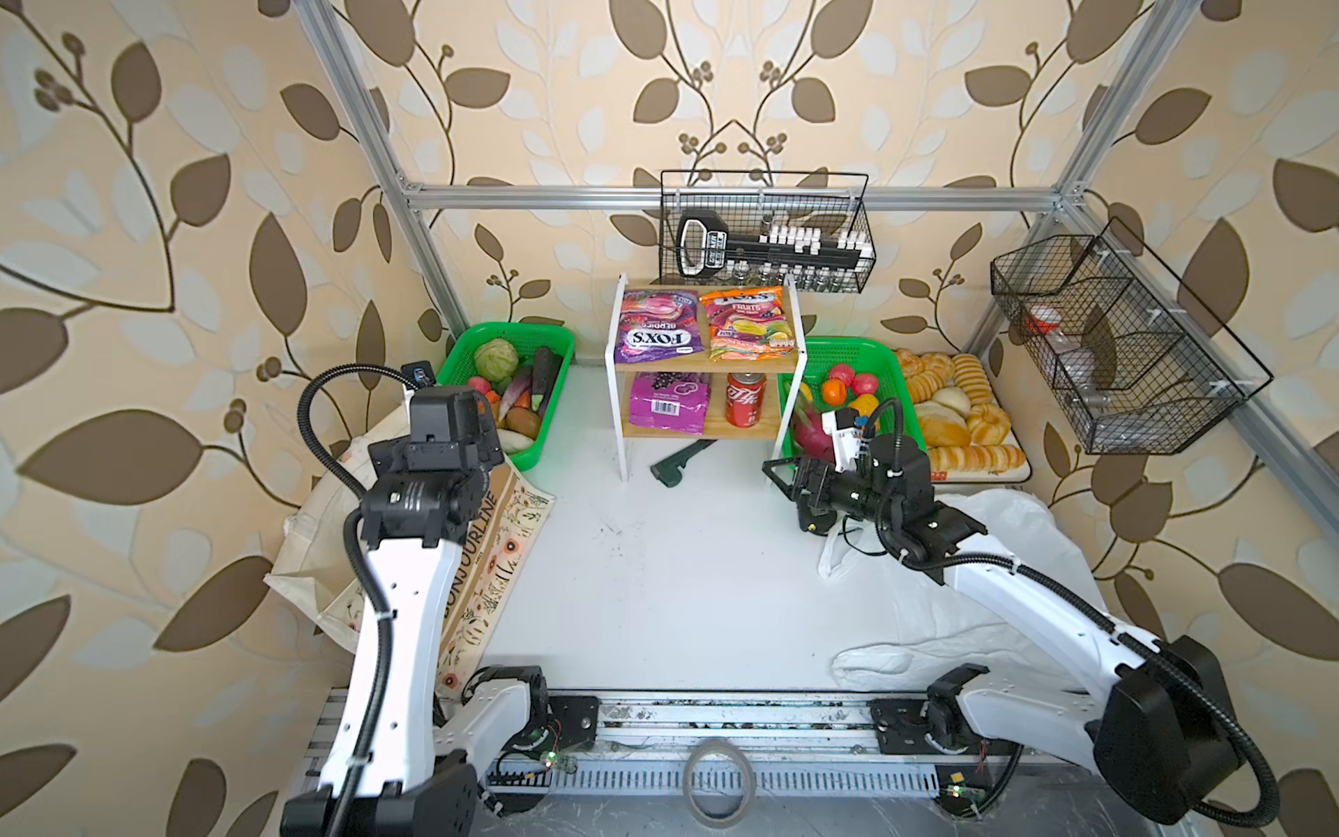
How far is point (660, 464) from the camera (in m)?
1.03
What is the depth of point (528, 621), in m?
1.31
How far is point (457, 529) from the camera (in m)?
0.46
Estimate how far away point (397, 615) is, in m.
0.41
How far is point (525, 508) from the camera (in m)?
0.96
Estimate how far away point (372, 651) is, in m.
0.39
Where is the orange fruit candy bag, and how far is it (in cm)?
(743, 328), 77.0 cm
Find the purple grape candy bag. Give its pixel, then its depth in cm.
(671, 401), 85.5 cm
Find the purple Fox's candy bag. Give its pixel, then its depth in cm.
(647, 329), 77.8 cm
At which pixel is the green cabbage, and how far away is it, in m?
(496, 360), 1.122 m
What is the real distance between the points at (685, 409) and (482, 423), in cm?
33.1
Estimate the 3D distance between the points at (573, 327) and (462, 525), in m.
0.77
